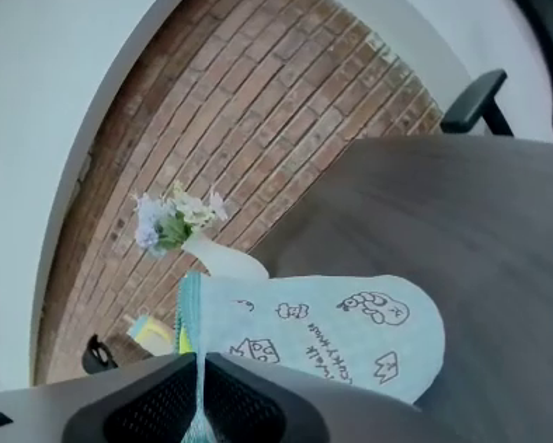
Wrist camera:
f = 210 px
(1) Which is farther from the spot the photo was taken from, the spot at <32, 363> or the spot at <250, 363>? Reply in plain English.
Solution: Probably the spot at <32, 363>.
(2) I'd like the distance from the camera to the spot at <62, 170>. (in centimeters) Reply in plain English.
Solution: It's roughly 44 centimetres from the lens.
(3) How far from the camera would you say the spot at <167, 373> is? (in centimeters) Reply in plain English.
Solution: 7 centimetres from the camera.
